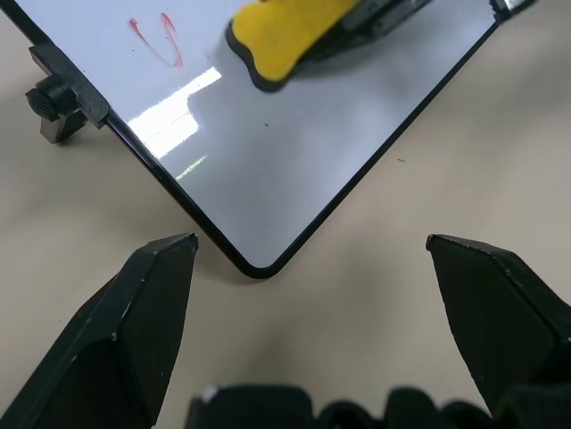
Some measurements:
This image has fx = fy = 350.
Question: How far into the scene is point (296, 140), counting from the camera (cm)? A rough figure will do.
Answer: roughly 15cm

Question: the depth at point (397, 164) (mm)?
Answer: roughly 182mm

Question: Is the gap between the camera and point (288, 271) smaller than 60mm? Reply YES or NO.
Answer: NO

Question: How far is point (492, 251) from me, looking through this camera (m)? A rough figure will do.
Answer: roughly 0.08m

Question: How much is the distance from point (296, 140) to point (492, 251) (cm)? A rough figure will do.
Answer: roughly 10cm

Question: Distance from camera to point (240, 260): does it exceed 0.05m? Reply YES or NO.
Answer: YES

